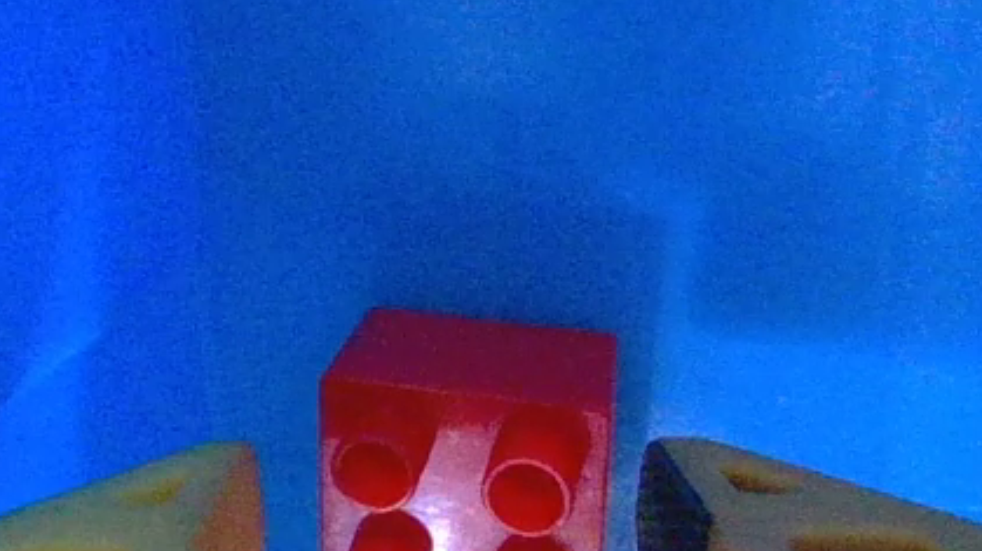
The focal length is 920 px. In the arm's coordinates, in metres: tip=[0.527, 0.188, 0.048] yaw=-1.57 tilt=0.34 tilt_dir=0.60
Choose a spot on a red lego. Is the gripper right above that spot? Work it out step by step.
Red lego: at (469, 519)
Where the gripper would land: (454, 482)
Gap right in the picture ≈ 0.001 m
Gap up in the picture ≈ -0.004 m
Picture right, in the arm's axes = (cos(yaw), sin(yaw)) = (cos(-1.57), sin(-1.57)) = (0.001, -1.000)
Picture up, in the arm's axes = (-sin(yaw), cos(yaw)) = (1.000, 0.001)
Move = gap right × picture right + gap up × picture up = 0.001 × (0.001, -1.000) + (-0.004) × (1.000, 0.001) = (-0.004, -0.001) m
Goal = tip + move = (0.527, 0.188) + (-0.004, -0.001) = (0.523, 0.187) m
Distance to move = √((-0.004)² + (-0.001)²) = 0.004 m
Lined up (within 0.02 m)? 0.004 < 0.02, so yes
